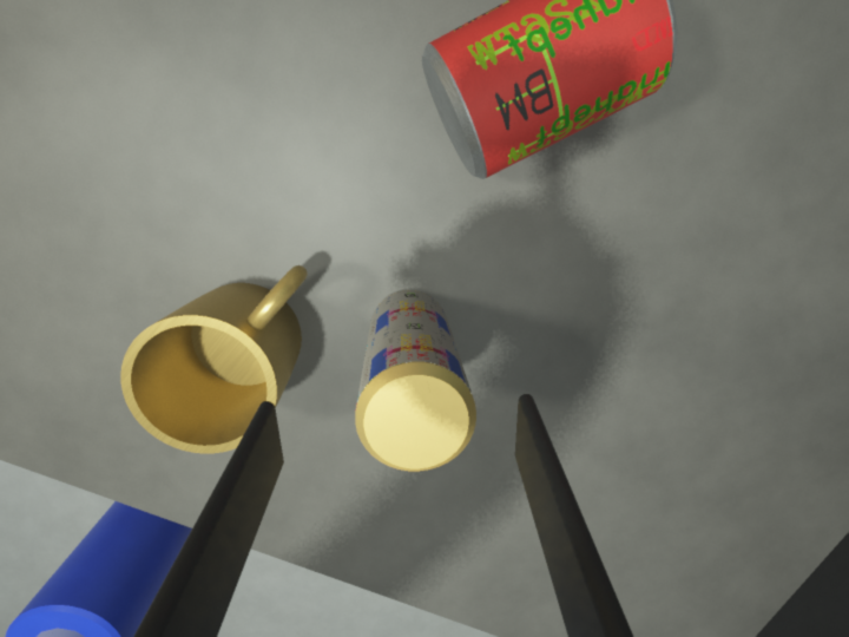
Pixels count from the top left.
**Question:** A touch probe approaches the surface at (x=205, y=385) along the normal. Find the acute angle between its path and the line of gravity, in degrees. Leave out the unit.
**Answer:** 88

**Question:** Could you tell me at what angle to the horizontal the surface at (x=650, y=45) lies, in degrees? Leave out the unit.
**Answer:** 22

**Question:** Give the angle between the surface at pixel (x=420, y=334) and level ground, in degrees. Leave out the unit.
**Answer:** 90

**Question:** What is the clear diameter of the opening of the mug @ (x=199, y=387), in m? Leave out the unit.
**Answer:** 0.069

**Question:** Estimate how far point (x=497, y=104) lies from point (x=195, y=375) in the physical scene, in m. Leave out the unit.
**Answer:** 0.244

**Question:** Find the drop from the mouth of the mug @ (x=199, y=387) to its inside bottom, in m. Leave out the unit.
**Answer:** 0.073

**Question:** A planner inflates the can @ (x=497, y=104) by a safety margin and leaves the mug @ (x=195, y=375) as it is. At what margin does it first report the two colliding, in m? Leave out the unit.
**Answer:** 0.109

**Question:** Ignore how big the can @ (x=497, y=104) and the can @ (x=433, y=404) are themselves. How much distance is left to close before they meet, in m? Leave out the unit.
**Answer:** 0.080

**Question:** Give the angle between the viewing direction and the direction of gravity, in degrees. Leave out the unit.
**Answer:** 17

